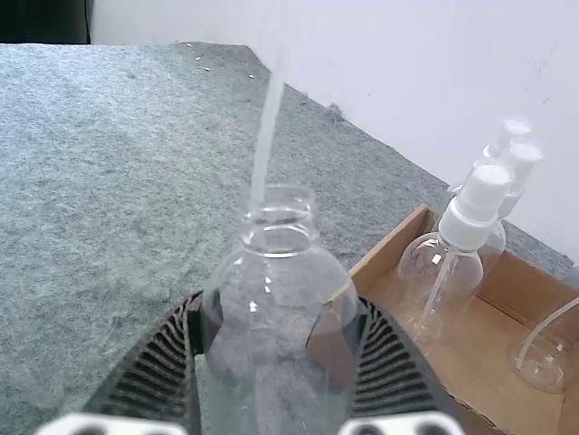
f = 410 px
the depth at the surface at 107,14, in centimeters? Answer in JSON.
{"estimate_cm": 101.9}
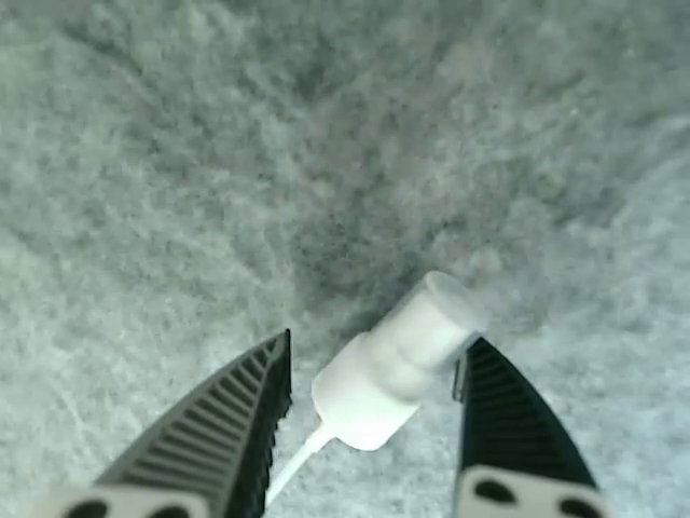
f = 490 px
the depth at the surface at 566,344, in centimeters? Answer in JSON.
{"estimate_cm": 12.6}
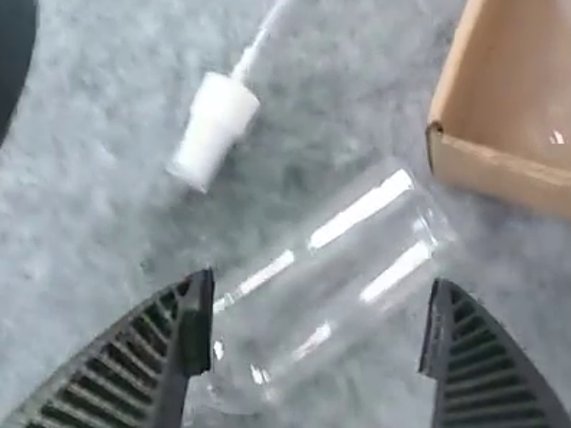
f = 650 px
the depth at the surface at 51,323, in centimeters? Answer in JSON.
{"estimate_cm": 26.4}
